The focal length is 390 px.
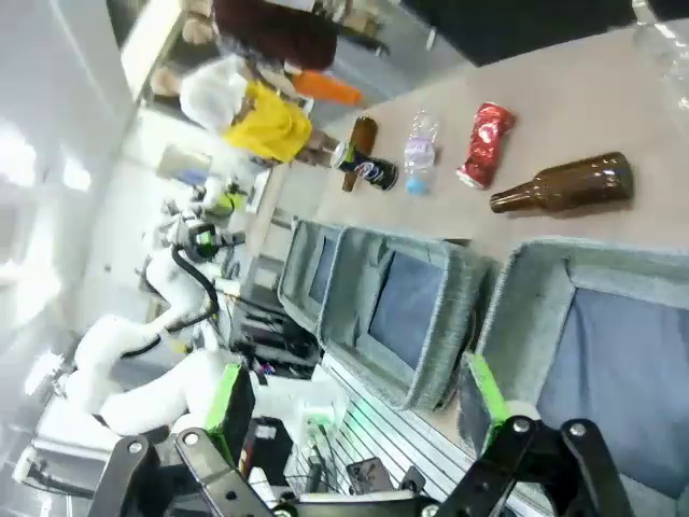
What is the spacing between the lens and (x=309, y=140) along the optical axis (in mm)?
2617

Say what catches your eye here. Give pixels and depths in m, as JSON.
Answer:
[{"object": "Can basket", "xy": [517, 281], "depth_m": 0.381}]

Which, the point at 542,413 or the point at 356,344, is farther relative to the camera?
the point at 356,344

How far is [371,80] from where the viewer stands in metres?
1.982

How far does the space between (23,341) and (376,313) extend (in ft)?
12.978

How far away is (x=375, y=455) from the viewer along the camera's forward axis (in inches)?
32.04

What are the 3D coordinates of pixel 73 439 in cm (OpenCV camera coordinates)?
(-257.5, 165.3, 278.2)

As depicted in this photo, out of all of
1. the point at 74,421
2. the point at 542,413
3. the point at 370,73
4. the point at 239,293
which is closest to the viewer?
the point at 542,413

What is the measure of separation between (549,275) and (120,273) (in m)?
5.605

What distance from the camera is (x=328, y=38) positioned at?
1.817 metres

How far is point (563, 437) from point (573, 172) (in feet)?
1.196

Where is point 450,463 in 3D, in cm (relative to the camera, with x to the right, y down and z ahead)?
(19.0, 35.8, 62.4)

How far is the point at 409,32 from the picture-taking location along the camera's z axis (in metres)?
2.981

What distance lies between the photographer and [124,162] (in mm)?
4792

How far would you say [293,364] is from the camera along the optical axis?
2552 mm

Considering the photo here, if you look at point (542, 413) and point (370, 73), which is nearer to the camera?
point (542, 413)

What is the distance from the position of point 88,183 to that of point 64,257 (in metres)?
0.982

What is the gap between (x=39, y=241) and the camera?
2964 mm
